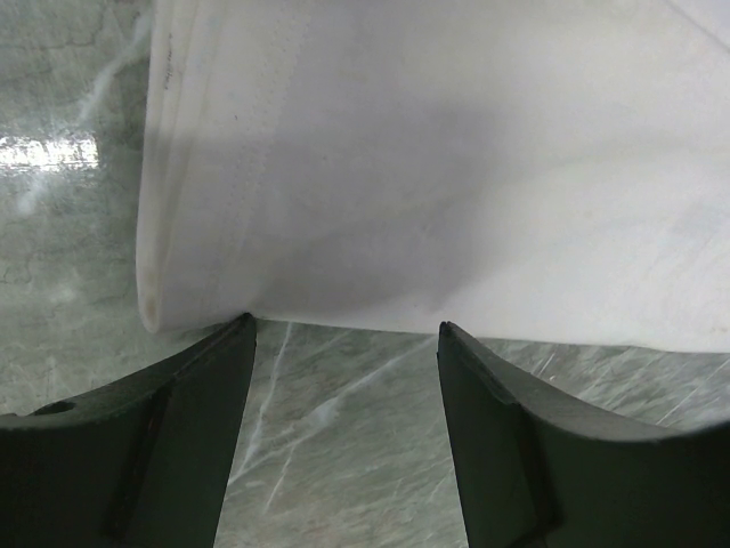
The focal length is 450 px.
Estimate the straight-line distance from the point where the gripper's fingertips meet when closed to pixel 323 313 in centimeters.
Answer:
1.3

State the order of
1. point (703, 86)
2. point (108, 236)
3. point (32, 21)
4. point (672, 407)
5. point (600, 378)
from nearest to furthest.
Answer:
point (32, 21) → point (108, 236) → point (703, 86) → point (600, 378) → point (672, 407)

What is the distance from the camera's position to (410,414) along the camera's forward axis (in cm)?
21.3

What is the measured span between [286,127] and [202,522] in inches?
3.90

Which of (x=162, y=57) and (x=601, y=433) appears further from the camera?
(x=162, y=57)

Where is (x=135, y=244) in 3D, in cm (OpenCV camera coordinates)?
(-6.4, -0.9, 12.4)

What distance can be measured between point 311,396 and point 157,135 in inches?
4.60

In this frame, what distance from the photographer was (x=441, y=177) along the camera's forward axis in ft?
0.451

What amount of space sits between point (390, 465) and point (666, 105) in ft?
0.654

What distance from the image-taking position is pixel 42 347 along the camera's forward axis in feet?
0.441

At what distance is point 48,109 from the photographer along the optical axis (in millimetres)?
99

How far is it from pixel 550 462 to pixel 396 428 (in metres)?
0.163

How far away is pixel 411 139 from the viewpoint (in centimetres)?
12.7

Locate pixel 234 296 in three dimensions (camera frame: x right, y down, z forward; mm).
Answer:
(-41, 6, 142)

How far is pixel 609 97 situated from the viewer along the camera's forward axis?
5.39 inches

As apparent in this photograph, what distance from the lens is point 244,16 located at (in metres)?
0.099

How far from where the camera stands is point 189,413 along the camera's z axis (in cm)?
9.6

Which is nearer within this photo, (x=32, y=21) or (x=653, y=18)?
(x=32, y=21)

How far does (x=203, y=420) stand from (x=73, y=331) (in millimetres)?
62

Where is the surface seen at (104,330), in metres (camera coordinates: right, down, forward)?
(-0.080, 0.017, 0.137)

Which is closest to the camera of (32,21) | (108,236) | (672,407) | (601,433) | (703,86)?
(601,433)

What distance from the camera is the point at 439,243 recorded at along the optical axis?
0.153 meters

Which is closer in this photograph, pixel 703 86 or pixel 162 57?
pixel 162 57

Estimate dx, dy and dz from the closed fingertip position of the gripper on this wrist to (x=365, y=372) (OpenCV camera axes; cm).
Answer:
(0.7, 2.2, 3.5)

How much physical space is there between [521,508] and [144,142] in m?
0.113

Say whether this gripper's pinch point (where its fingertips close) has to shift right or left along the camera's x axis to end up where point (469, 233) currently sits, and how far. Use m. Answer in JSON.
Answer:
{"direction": "right", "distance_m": 0.043}

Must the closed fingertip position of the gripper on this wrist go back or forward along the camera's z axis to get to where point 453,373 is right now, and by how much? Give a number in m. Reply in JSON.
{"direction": "back", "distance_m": 0.024}
